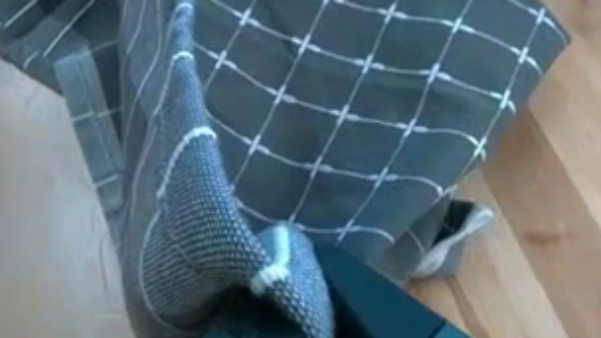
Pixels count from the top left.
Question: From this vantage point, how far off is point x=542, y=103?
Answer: Depth: 37cm.

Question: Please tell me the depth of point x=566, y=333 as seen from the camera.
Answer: It's about 31cm away.

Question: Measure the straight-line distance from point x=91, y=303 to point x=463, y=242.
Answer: Looks like 18cm.

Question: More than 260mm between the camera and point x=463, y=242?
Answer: yep

